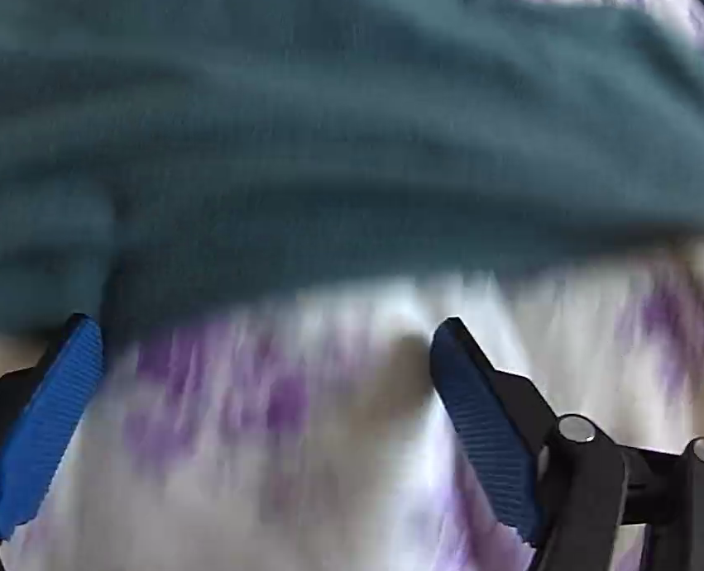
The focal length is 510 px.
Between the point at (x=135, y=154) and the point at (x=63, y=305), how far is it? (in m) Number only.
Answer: 0.040
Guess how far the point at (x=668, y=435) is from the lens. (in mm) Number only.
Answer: 130
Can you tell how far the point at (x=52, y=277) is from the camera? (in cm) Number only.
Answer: 10.1
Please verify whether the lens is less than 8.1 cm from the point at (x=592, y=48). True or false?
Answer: False.
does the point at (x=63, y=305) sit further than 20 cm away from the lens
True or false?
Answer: False.
